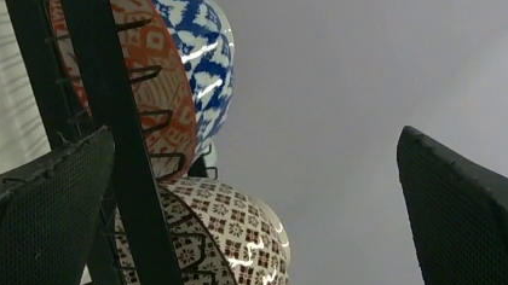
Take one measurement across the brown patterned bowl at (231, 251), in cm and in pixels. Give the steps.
True size ≈ 5.3 cm
Opposite edges: (184, 281), (286, 253)
Size in pixels = √((286 - 184)² + (281 - 253)²) = 106 px
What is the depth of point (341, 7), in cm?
85.9
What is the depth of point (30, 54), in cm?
34.0
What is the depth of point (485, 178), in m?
0.099
